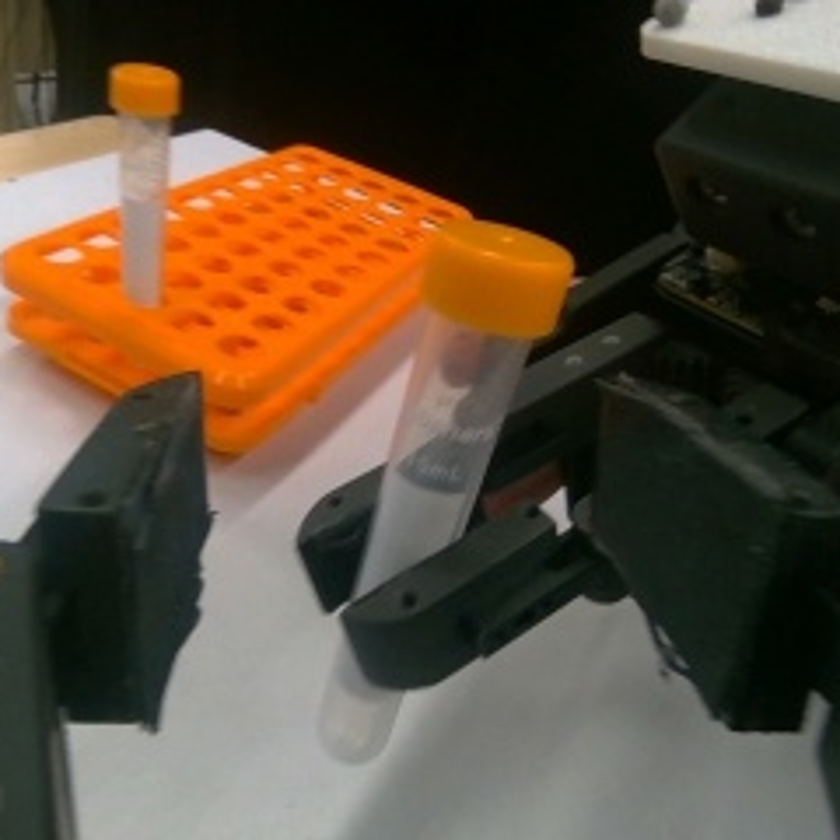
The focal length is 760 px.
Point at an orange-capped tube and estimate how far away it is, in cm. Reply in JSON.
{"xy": [141, 82], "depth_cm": 23.9}
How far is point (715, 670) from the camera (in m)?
0.078
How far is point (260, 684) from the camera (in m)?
0.226
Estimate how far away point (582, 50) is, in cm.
93.6
